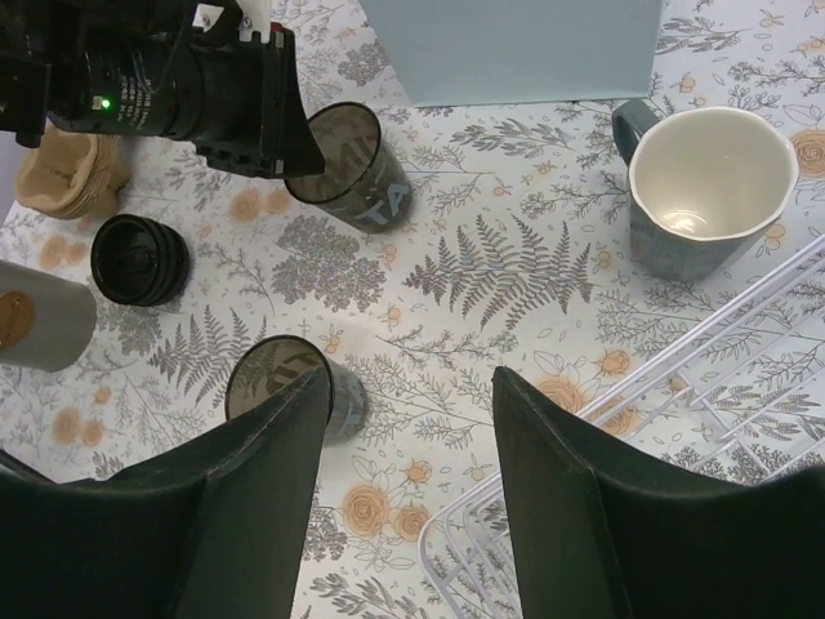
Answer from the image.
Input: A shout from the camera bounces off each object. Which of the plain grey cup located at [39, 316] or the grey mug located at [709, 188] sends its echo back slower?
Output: The plain grey cup
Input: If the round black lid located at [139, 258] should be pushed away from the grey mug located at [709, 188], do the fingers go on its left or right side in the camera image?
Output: Right
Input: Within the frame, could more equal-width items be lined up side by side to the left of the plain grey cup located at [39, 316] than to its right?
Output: No
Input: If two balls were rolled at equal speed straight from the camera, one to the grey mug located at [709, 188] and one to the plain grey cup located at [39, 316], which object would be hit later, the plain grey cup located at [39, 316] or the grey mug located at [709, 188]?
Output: The plain grey cup
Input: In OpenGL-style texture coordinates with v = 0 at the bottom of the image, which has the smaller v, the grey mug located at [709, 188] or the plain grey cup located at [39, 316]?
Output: The plain grey cup
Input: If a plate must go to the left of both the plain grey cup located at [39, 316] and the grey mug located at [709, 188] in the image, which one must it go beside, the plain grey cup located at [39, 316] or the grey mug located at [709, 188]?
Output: The plain grey cup
